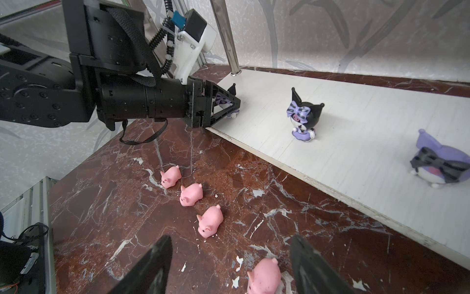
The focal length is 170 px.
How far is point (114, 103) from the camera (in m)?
0.21
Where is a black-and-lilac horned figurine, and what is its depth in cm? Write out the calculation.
Location: (304, 112)
Endpoints: (286, 111), (318, 120)
Size in pixels = sqrt((318 - 286)**2 + (120 - 111)**2) = 33 px
True size ~ 4.1 cm
Distance from the camera = focal length * true size / size in pixels = 170 * 4.1 / 33 = 21.1 cm
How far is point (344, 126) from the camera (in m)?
0.24
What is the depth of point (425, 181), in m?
0.17
